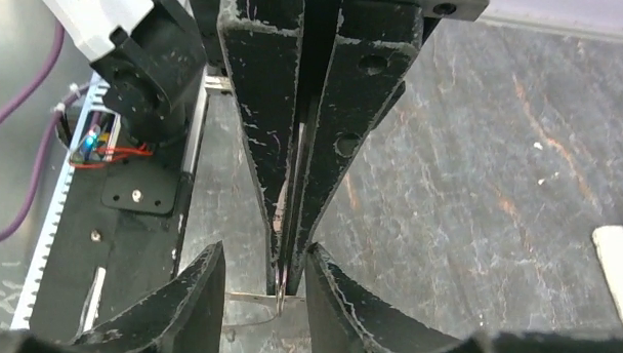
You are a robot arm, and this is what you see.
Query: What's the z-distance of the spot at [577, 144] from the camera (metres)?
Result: approximately 0.548 metres
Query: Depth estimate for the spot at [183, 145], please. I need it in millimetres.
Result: approximately 444 millimetres
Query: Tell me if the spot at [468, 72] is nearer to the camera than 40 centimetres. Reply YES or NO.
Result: NO
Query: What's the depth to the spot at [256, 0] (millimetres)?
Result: approximately 109 millimetres
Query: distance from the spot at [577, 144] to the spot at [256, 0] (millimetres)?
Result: approximately 544 millimetres
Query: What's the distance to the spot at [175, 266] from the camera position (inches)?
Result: approximately 15.6 inches
